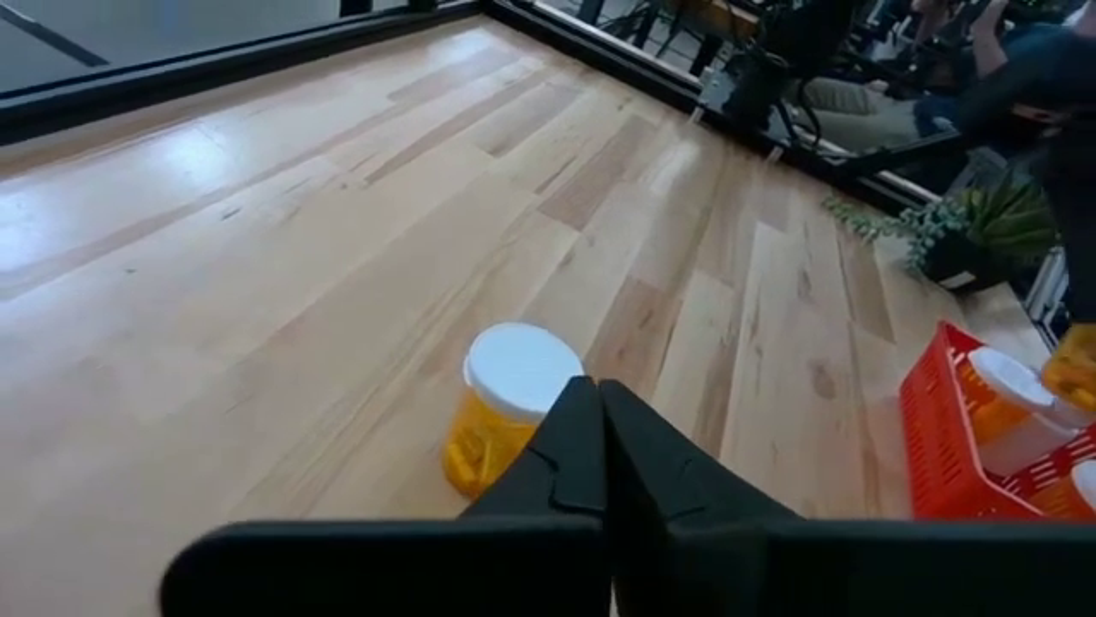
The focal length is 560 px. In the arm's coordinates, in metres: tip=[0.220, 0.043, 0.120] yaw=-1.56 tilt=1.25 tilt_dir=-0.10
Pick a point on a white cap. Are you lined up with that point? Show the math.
White cap: pixel (523, 365)
Spot straight below the gripper: below the picture
Gap right in the picture ≈ -0.001 m
Gap up in the picture ≈ 0.074 m
Picture right, in the arm's axes = (cos(yaw), sin(yaw)) = (cos(-1.56), sin(-1.56)) = (0.011, -1.000)
Picture up, in the arm's axes = (-sin(yaw), cos(yaw)) = (1.000, 0.011)
Move = gap right * picture right + gap up * picture up = -0.001 * (0.011, -1.000) + 0.074 * (1.000, 0.011) = (0.074, 0.002) m
New position = tip + move = (0.220, 0.043) + (0.074, 0.002) = (0.294, 0.045) m
Distance to move = sqrt(0.074^2 + 0.002^2) = 0.074 m
Lined up (within 0.02 m)? 0.074 >= 0.02, so no
